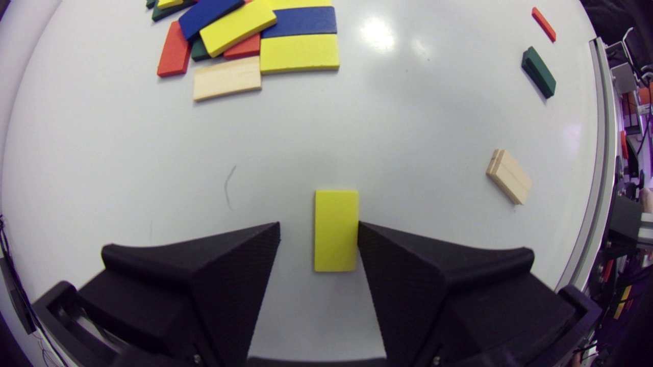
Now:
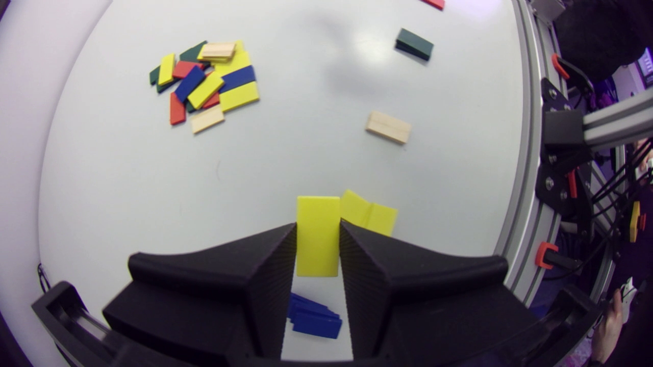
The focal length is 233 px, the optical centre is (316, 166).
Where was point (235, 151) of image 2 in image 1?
[271, 154]
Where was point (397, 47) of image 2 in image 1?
[524, 66]
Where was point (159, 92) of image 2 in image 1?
[155, 19]
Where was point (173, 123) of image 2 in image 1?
[163, 74]
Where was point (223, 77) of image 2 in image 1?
[277, 12]
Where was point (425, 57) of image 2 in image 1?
[547, 93]
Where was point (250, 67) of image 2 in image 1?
[329, 10]
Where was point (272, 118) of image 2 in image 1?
[356, 110]
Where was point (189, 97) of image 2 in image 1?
[201, 31]
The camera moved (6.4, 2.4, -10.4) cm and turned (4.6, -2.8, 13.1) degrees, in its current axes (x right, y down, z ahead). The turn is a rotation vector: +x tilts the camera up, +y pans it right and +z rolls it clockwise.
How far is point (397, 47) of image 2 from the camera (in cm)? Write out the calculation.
In image 1: (524, 66)
Lens distortion: too large to triangulate
Depth by eye ~ 22.2 cm
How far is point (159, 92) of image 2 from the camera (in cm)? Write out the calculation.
In image 1: (155, 19)
Lens distortion: too large to triangulate
Depth by eye ~ 23.3 cm
